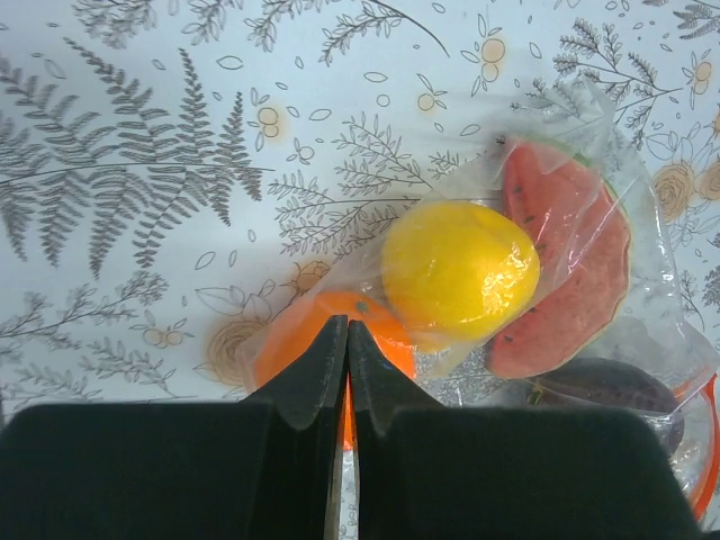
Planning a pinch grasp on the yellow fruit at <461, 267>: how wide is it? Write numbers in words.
three inches

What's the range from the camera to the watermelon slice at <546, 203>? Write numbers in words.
nine inches

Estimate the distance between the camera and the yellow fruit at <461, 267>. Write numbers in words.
seven inches

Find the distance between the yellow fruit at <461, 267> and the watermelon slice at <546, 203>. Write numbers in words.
three inches

